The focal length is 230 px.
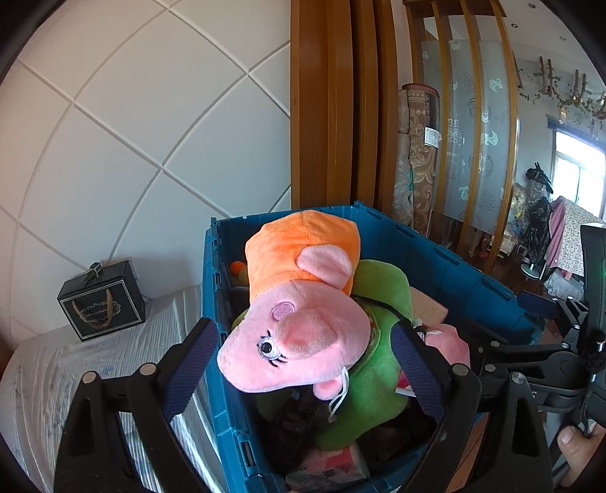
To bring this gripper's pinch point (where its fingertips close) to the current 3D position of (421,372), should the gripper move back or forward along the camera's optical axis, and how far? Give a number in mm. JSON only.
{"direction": "back", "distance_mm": 55}

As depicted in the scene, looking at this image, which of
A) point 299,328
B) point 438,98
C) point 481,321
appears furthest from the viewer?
point 438,98

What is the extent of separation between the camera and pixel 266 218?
0.59 m

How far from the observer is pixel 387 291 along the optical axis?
9.76 inches

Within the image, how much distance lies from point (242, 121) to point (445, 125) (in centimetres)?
113.1

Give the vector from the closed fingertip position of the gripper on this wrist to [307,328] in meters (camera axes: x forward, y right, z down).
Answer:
(0.013, 0.003, 0.012)

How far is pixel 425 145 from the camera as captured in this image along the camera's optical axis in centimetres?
97.8

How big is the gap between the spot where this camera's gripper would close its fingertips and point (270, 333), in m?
0.04

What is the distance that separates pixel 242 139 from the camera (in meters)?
0.71

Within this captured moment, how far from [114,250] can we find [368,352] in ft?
2.61

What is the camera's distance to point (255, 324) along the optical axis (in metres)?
0.16

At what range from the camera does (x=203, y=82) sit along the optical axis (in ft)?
1.79

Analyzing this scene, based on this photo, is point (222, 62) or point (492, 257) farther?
point (492, 257)

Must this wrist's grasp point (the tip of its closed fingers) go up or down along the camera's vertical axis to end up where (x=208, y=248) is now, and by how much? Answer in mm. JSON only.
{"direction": "up", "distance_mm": 47}

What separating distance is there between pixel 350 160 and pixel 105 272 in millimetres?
934

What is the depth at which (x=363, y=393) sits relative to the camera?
17.7 cm

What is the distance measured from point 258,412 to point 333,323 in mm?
112

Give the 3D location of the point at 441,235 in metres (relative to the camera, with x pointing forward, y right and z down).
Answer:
(1.382, 0.943, -0.133)

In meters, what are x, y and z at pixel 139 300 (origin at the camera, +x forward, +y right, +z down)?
(0.632, -0.546, 0.152)

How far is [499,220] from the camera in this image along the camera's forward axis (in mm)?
970

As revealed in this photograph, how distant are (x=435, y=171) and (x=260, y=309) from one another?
1.28 m

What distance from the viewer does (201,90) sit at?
55.7cm

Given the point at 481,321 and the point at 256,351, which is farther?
the point at 481,321

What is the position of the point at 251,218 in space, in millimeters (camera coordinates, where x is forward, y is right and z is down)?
(579, -130, -94)

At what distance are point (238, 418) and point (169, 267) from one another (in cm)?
72.5

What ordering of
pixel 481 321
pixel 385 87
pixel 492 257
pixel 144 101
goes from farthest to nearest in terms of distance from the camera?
pixel 492 257, pixel 385 87, pixel 144 101, pixel 481 321

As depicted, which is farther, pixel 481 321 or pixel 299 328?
pixel 481 321
